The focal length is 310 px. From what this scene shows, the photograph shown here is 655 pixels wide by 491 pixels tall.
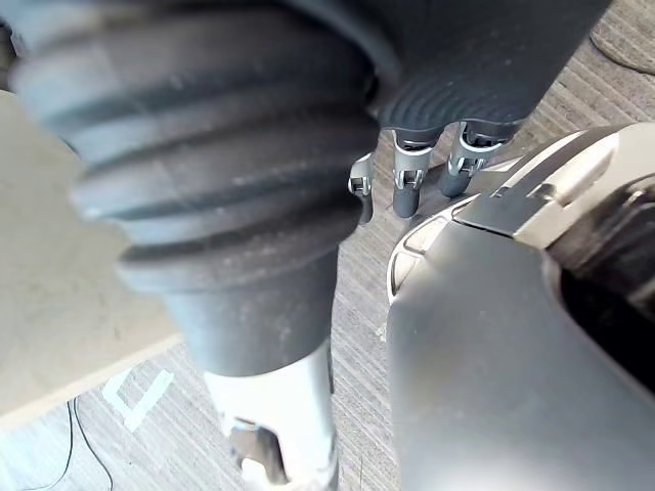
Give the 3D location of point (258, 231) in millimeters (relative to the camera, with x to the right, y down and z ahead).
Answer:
(-10, -4, 53)

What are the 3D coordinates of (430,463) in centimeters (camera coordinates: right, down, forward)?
(3.1, 5.8, 8.6)

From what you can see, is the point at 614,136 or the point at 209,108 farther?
the point at 614,136

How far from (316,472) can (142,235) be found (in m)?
0.071

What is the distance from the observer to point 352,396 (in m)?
0.707

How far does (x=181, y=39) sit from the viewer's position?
0.042 m

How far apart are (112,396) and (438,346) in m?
1.138

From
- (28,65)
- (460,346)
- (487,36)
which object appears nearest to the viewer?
(28,65)

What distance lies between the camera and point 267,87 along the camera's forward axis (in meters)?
0.049

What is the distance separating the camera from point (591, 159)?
0.119 m

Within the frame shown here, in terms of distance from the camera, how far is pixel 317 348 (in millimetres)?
72

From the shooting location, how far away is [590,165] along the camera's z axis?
119mm

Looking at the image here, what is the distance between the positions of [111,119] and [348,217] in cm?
4.2

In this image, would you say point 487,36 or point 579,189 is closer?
point 487,36

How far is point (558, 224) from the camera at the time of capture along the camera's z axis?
0.379ft

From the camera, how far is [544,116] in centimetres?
49.5

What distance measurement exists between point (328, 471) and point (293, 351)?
0.135 feet

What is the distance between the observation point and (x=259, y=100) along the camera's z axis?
0.162 ft

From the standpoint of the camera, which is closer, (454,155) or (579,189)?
(579,189)

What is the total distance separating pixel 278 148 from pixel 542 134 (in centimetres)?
61.2

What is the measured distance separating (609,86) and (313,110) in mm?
663

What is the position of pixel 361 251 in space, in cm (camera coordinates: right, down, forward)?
(8.4, -1.3, 61.2)

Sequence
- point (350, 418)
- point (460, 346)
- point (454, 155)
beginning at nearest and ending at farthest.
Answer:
point (460, 346) → point (454, 155) → point (350, 418)
